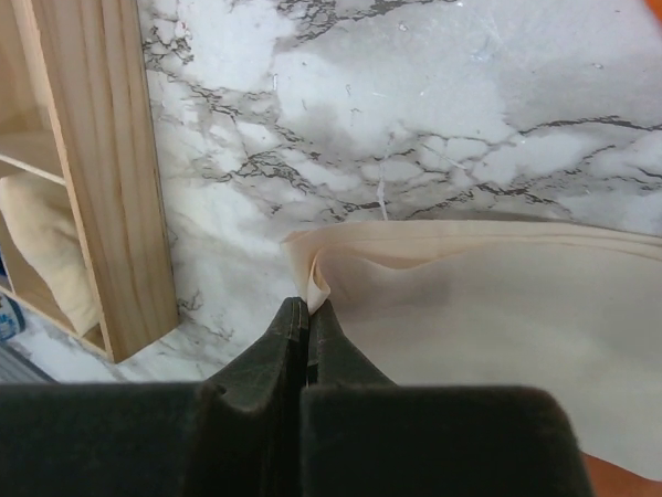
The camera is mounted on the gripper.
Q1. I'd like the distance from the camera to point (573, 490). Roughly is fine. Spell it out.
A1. three centimetres

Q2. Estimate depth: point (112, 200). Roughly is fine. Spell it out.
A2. twenty-two centimetres

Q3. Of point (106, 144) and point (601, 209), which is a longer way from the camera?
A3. point (106, 144)

